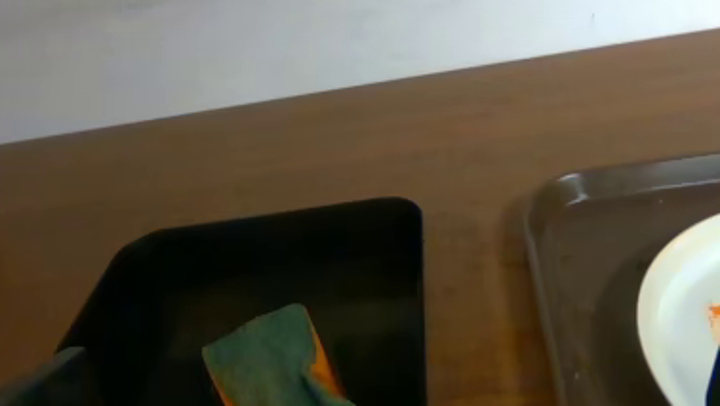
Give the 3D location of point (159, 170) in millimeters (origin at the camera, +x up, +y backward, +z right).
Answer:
(30, -564, -177)

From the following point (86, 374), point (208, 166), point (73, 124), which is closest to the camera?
point (86, 374)

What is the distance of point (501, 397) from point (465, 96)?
32.7 centimetres

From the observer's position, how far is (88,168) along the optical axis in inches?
23.57

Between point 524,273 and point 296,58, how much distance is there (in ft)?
1.171

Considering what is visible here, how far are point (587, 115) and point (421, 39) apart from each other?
7.42 inches

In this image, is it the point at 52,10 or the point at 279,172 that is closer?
the point at 279,172

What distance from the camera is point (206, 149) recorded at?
577 mm

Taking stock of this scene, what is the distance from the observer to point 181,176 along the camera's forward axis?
0.544 m

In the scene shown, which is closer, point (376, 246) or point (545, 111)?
point (376, 246)

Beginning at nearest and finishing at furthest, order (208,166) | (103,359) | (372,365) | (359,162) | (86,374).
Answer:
(86,374) < (372,365) < (103,359) < (359,162) < (208,166)

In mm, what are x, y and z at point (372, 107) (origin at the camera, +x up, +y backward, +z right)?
(90, -577, 12)

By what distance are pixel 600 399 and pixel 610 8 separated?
419 mm

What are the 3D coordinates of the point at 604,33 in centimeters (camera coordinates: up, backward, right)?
(16.5, -57.7, 23.9)

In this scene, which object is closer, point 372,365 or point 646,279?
point 646,279

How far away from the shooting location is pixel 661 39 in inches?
22.36

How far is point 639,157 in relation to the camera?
420mm

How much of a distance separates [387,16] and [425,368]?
38.9cm

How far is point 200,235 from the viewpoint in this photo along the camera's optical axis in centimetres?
38.9

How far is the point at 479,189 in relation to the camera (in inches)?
16.96

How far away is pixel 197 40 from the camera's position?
61.1cm

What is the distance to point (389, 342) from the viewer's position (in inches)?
13.02

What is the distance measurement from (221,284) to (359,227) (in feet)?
0.318
